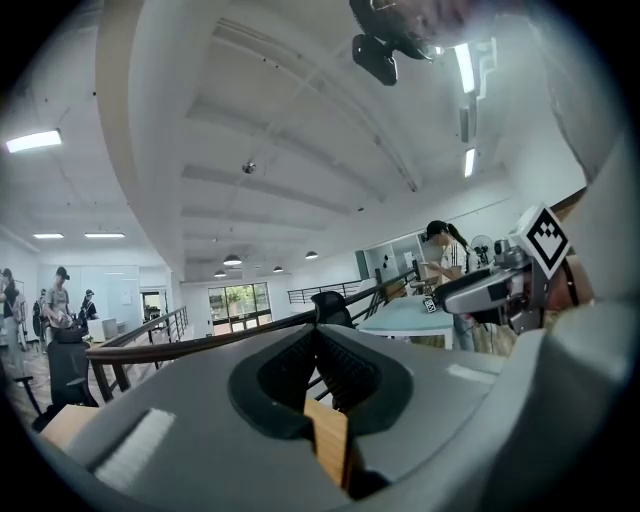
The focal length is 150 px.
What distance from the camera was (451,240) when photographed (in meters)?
1.14

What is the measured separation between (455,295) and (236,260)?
4.64 metres

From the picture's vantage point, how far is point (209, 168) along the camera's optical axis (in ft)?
7.69

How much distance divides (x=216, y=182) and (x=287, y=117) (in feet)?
6.60

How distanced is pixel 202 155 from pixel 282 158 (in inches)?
59.40

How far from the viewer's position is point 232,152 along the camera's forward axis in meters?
2.20

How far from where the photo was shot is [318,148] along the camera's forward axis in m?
2.55

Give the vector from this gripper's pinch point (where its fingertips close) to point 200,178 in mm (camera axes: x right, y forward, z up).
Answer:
(-2466, 2364, 1643)

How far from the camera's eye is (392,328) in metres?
1.07

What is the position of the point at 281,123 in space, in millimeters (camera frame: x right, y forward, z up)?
(-584, 1904, 2074)

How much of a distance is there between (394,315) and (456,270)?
714mm

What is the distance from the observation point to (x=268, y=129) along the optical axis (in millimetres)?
1956

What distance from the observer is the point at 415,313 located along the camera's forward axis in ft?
4.01

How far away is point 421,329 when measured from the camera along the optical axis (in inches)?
35.66

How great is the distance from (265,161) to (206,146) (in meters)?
1.13

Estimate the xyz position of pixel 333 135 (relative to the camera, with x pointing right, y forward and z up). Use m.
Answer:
(0.267, 2.283, 2.135)

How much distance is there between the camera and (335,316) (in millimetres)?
1027

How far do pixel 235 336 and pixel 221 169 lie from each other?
315.2cm

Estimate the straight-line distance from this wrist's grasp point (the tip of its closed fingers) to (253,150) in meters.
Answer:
3.16

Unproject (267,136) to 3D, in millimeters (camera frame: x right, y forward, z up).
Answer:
(-853, 2073, 1978)
